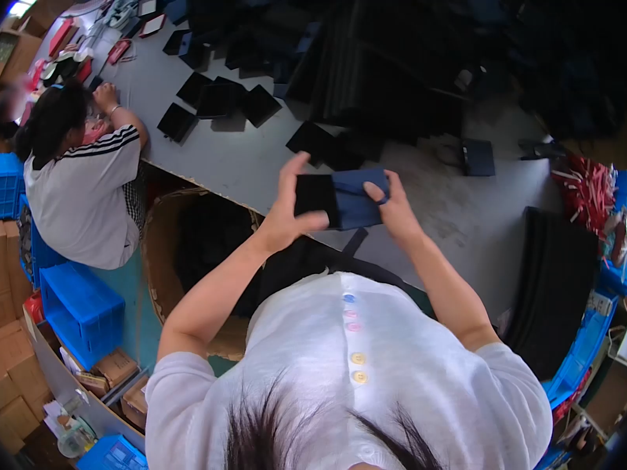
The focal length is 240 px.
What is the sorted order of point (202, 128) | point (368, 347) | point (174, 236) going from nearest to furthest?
1. point (368, 347)
2. point (202, 128)
3. point (174, 236)

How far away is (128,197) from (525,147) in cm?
135.5

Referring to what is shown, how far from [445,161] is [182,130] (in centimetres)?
68.5

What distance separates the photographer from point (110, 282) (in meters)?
1.327

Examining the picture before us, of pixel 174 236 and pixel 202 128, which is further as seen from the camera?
pixel 174 236

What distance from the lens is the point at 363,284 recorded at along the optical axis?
1.135 feet

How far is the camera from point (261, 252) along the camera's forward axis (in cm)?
33.6

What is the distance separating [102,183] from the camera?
0.481 m

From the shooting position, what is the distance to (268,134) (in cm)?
54.5

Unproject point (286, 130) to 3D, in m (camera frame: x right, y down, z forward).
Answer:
(-0.064, -0.248, 0.541)

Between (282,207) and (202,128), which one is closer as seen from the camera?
(282,207)

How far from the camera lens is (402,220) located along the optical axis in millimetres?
343

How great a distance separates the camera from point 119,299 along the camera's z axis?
133.7cm

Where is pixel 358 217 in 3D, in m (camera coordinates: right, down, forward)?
(0.069, -0.028, 0.369)

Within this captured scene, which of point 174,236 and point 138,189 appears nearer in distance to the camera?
point 138,189

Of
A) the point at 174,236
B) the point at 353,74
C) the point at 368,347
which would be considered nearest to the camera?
the point at 368,347

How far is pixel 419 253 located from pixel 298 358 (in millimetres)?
252

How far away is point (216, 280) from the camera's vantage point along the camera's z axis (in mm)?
323

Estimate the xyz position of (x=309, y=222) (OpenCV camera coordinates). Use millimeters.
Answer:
(-5, -17, 313)

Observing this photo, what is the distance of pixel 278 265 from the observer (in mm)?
515

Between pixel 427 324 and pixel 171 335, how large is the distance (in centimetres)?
33.6

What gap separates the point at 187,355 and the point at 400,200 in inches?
14.59

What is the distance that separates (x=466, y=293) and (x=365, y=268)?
25.6cm
